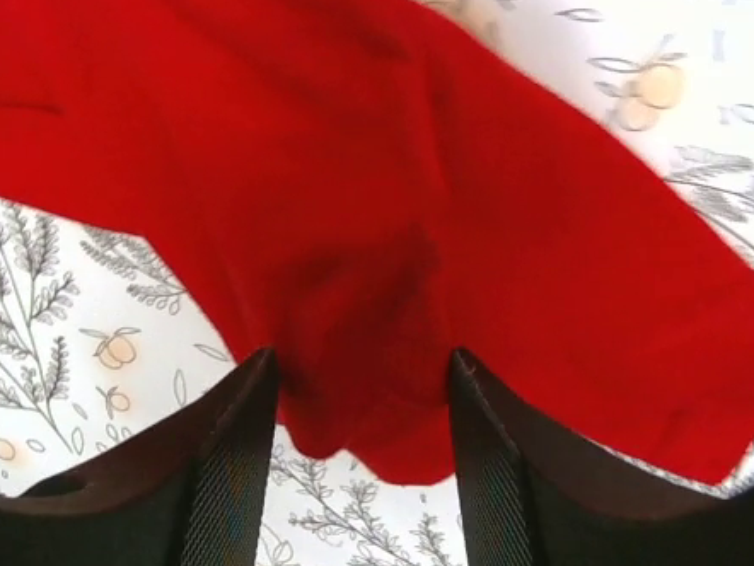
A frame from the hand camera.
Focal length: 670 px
Measured along the approach axis, the fingertips are short of the red cloth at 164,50 by 5.8 centimeters.
The red cloth lies to the gripper's left.
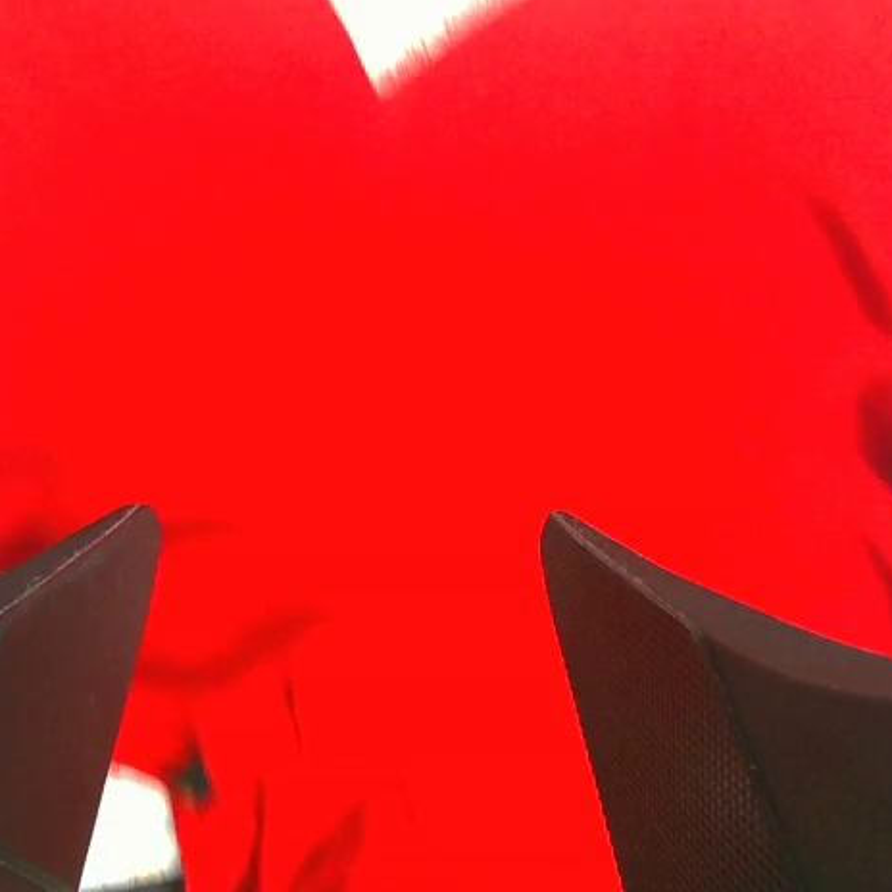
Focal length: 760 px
Measured along the approach axis, the fingertips are short of the red cloth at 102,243 by 9.1 centimeters.
The red cloth lies to the gripper's left.
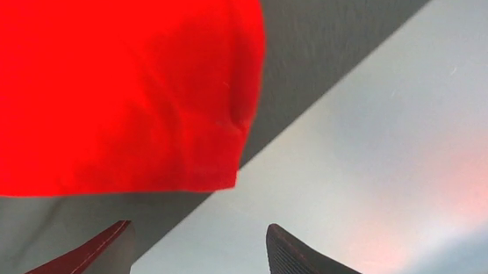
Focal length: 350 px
Measured along the approach axis, the fingertips are short of the red cloth at 98,83 by 1.6 centimeters.
The red cloth at 98,83 lies to the gripper's left.
